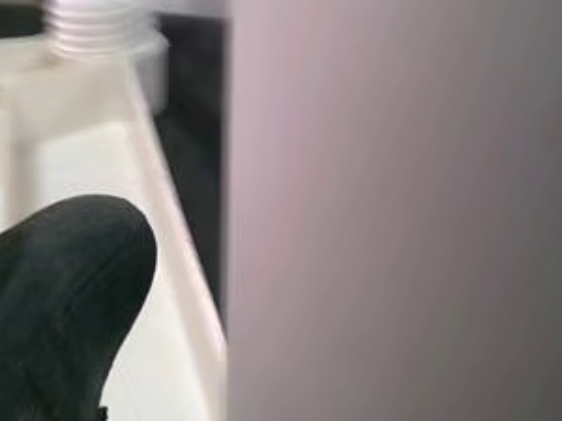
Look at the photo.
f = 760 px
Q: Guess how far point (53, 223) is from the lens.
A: 89 millimetres.
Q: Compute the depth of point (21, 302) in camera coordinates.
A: 72 millimetres.
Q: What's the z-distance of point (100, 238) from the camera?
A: 88 millimetres.
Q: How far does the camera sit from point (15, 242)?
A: 85 millimetres.
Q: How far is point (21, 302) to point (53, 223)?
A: 18 millimetres.
